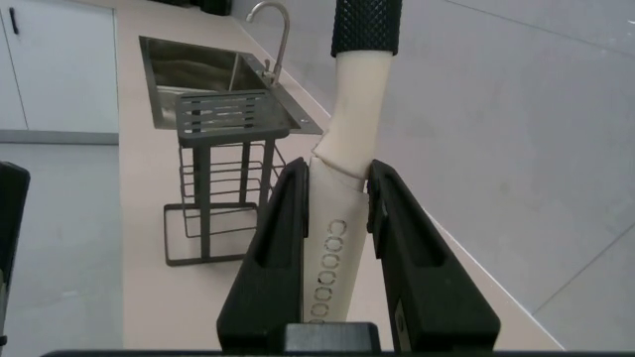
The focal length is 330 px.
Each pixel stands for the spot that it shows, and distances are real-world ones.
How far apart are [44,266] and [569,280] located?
1.488 m

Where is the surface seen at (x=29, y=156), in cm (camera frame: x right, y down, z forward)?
(-135.9, -10.4, 152.6)

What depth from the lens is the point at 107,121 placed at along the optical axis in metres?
1.530

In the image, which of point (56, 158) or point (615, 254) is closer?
point (615, 254)

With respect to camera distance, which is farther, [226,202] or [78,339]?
[78,339]

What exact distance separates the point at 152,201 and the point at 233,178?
14.2 cm

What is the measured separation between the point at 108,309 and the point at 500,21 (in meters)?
1.294

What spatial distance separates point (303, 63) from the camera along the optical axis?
1.085 m

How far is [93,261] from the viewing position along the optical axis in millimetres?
1144

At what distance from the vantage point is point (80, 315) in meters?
1.001

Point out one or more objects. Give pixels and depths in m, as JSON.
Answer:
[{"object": "knife", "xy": [340, 238], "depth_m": 0.121}]

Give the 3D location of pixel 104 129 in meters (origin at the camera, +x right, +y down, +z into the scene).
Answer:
(-1.001, -0.232, 1.531)

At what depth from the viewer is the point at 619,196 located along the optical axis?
42.4 centimetres

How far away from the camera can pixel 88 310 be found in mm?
1017

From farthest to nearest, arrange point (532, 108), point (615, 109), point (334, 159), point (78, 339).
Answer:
point (78, 339)
point (532, 108)
point (615, 109)
point (334, 159)

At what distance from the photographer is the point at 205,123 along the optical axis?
36.0 cm

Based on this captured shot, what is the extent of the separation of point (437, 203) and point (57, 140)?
1699 millimetres

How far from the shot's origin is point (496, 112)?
0.572 m
